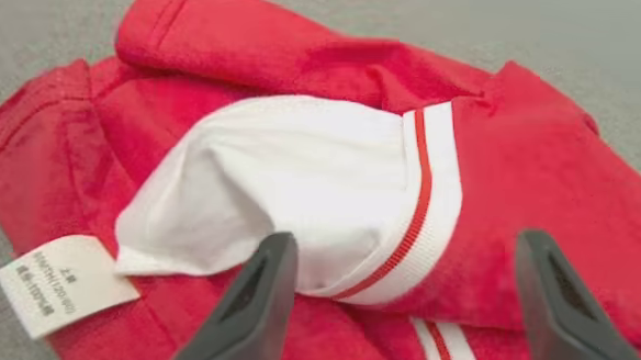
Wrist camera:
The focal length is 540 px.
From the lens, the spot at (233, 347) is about 81 mm away.
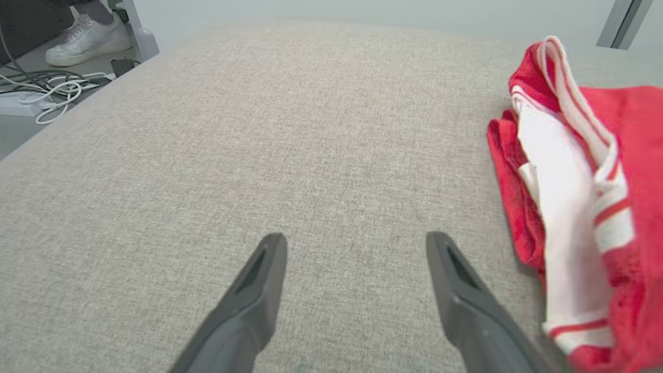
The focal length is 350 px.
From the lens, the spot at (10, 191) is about 239 mm away.
